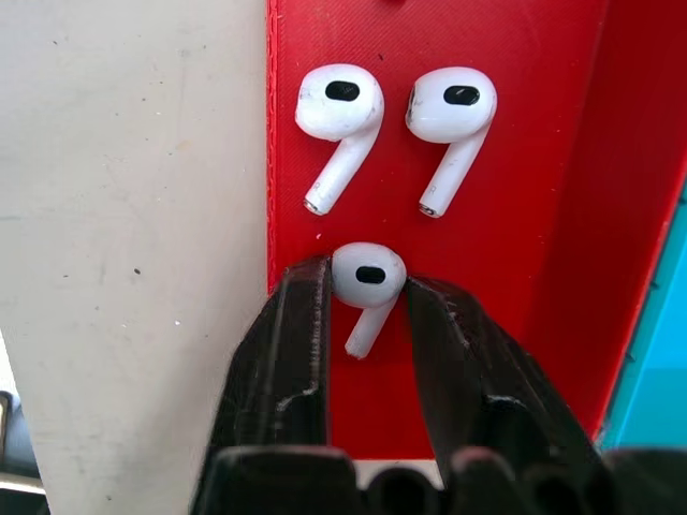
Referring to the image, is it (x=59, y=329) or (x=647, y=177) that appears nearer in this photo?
(x=647, y=177)

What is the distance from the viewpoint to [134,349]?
4.40 inches

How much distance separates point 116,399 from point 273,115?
0.088 metres

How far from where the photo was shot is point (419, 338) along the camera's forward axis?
0.090 m

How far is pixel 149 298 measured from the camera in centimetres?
10.7

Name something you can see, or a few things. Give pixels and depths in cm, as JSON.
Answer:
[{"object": "red tray", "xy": [514, 161], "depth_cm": 9.8}]

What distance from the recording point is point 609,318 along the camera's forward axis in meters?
0.085

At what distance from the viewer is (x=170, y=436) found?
12.1cm

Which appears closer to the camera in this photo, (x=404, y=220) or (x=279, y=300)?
(x=279, y=300)

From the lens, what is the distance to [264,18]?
0.289 feet

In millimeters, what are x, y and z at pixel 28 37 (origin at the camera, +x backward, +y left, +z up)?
(-86, 63, 45)

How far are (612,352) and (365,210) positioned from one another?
5.9 centimetres

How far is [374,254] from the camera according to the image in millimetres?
94

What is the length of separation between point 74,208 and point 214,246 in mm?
33

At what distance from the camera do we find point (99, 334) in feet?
0.360

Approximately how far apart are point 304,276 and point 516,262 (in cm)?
5.6

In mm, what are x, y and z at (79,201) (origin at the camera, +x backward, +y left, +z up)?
(-98, 60, 13)

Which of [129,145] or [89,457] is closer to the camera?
[129,145]
